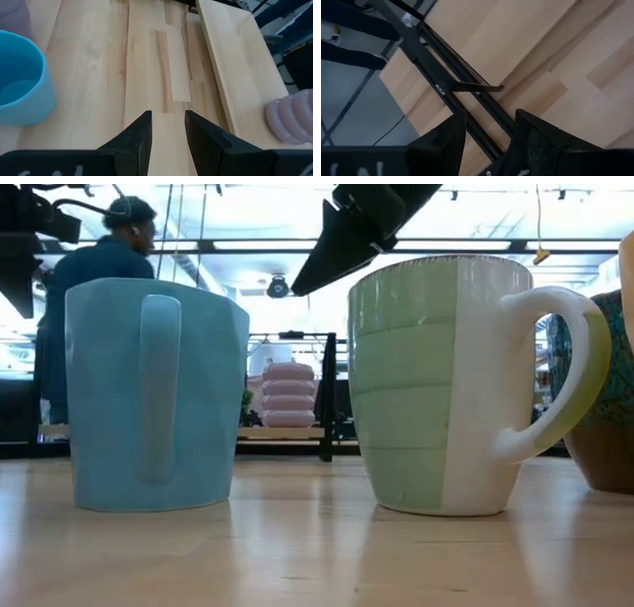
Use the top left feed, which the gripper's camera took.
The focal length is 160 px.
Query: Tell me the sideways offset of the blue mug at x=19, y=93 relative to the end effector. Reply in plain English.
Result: The horizontal offset in the image from the tool tip to the blue mug at x=19, y=93 is 20.8cm to the left.
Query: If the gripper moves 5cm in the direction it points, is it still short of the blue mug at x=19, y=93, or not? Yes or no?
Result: Yes
